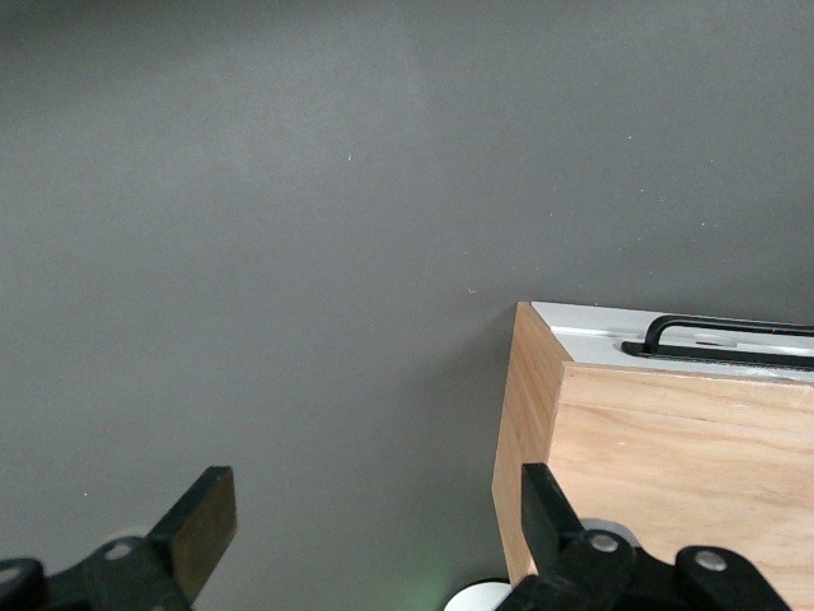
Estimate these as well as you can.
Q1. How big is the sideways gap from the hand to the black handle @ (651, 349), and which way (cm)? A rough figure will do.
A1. right by 21 cm

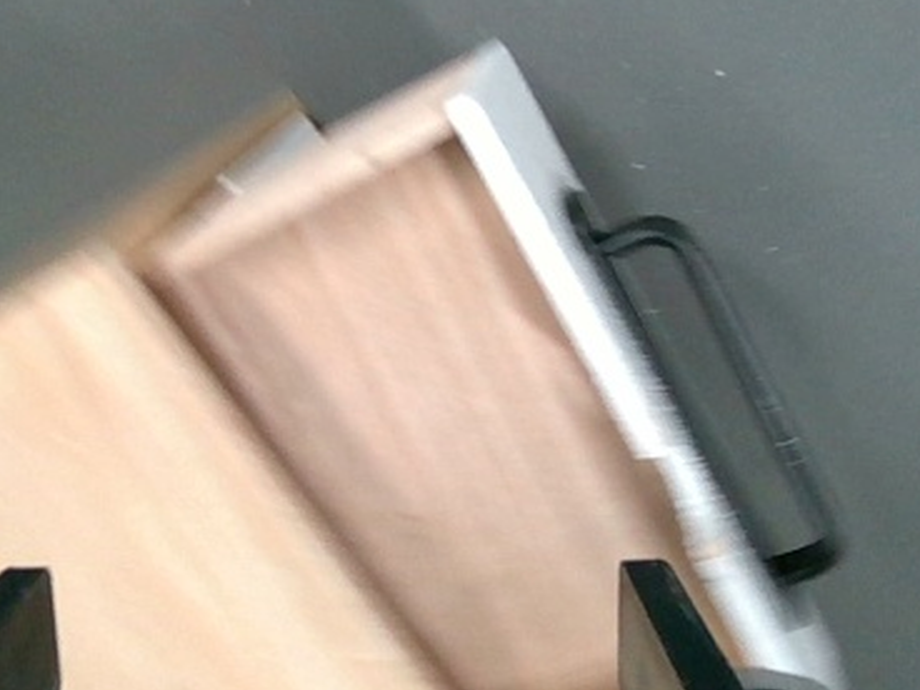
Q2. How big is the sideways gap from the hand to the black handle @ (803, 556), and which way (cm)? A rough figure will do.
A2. right by 17 cm

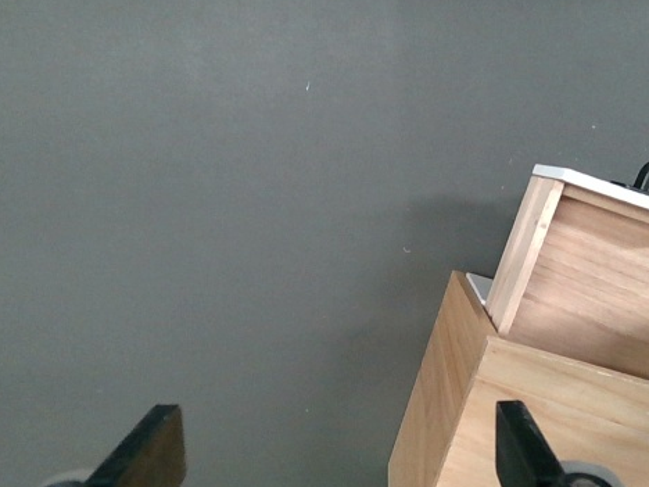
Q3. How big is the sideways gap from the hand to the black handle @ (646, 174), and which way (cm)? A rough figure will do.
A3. right by 23 cm

